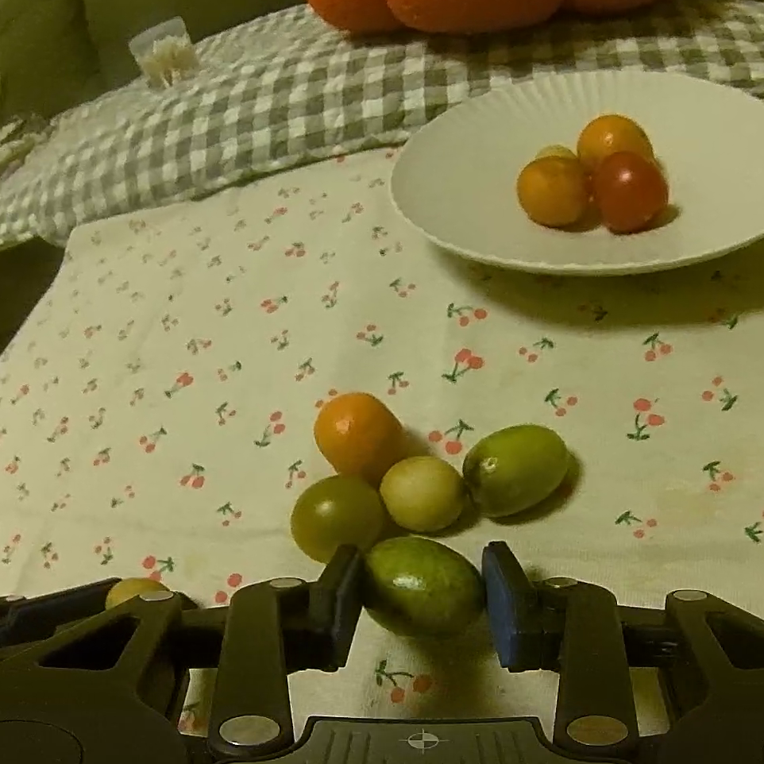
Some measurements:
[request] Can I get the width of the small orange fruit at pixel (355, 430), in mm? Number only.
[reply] 31
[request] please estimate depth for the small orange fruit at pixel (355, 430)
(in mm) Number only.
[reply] 190
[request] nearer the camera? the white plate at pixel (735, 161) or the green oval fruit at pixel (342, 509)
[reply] green oval fruit
